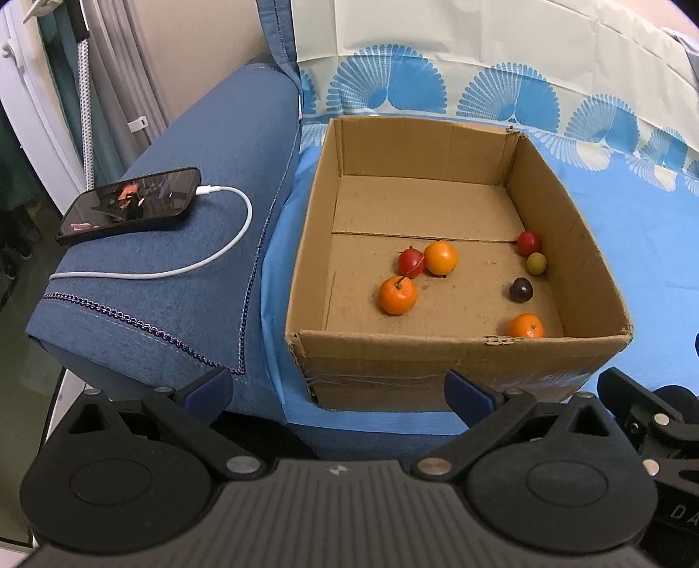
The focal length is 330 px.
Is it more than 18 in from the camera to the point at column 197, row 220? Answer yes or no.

No

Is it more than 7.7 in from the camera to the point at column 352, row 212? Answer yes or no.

Yes

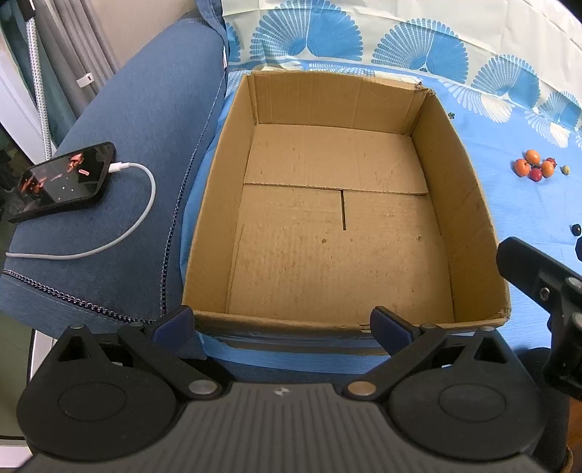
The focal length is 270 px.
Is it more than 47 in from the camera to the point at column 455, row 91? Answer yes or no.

No

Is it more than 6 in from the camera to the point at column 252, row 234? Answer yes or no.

Yes

